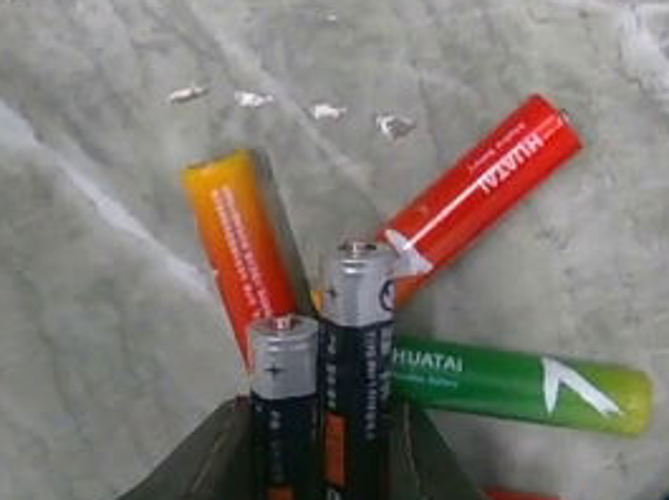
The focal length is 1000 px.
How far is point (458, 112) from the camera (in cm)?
14.2
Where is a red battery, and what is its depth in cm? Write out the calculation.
Pixel: (533, 140)
Edge pixels: (398, 259), (564, 115)
Span in the image = sqrt((564 - 398)**2 + (259 - 115)**2) = 220 px
Actual span ~ 3.0 cm
Distance from the camera = focal length * actual span / span in the image = 1000 * 3.0 / 220 = 13.6 cm
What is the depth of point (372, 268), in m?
0.13
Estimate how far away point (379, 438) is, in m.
0.14
